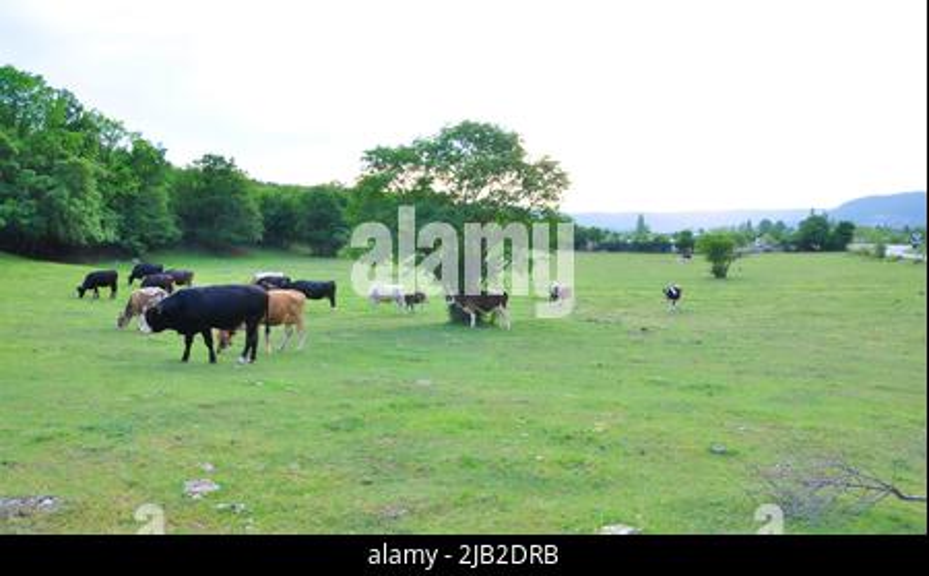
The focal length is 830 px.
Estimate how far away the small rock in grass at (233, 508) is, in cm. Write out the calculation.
Opposite edges: (216, 508), (246, 508)
Real size ≈ 28.9 cm
Size in pixels = 246 − 216 = 30 px
Distance from the camera = focal length × real size / size in pixels = 830 × 28.9 / 30 = 799.6 cm
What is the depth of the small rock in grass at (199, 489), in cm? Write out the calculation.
Opposite edges: (183, 490), (220, 485)
Real size ≈ 38.3 cm
Size in pixels = √((220 − 183)² + (490 − 485)²) = 37 px
Distance from the camera = focal length × real size / size in pixels = 830 × 38.3 / 37 = 859.2 cm
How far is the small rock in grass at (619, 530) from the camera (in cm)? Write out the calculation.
Opposite edges: (598, 529), (640, 529)
Real size ≈ 38.0 cm
Size in pixels = 640 − 598 = 42 px
Distance from the camera = focal length × real size / size in pixels = 830 × 38.0 / 42 = 751.0 cm
